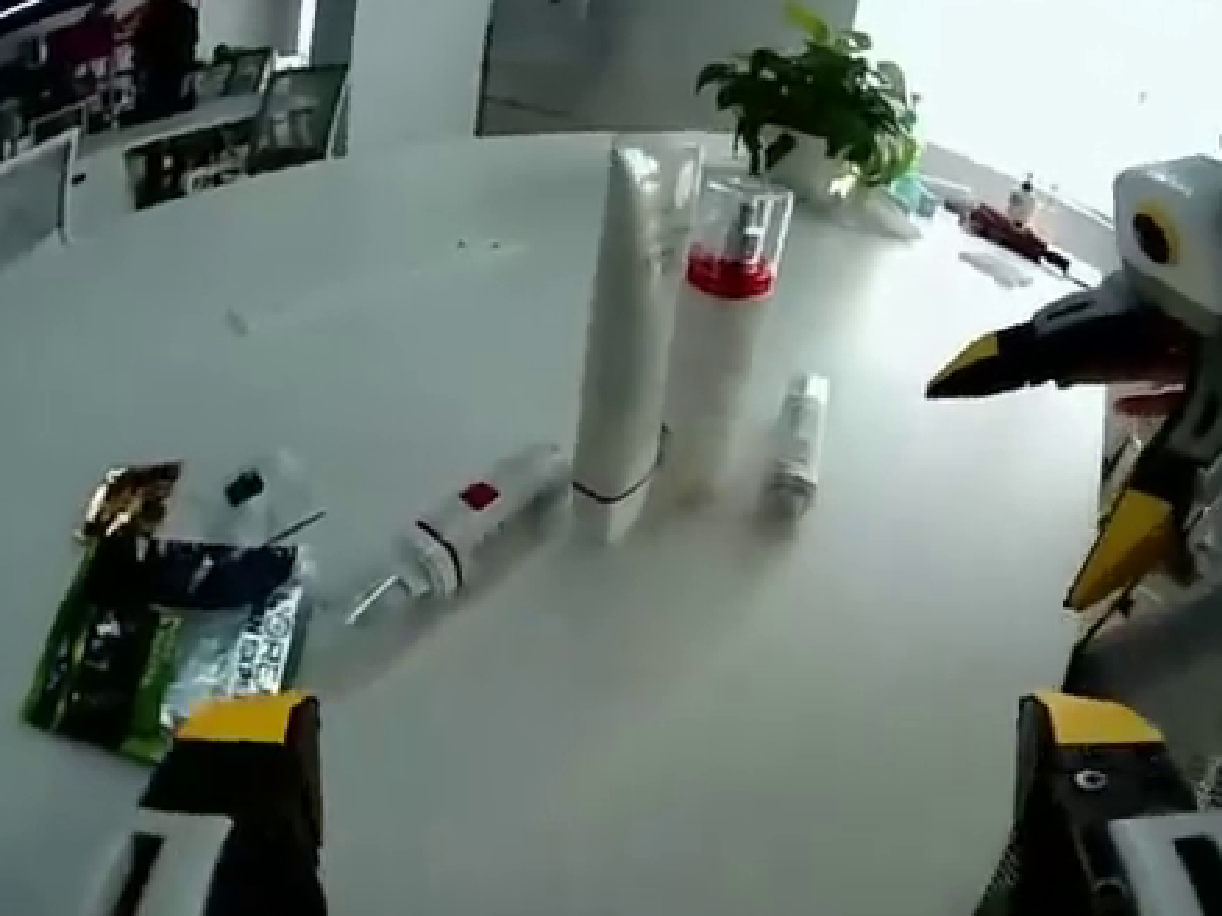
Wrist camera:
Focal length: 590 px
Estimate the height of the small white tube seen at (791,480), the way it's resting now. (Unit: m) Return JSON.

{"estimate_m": 0.029}

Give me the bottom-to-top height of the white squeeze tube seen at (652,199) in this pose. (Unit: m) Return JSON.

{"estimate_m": 0.174}

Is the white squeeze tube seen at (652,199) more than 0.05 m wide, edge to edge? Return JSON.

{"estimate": false}

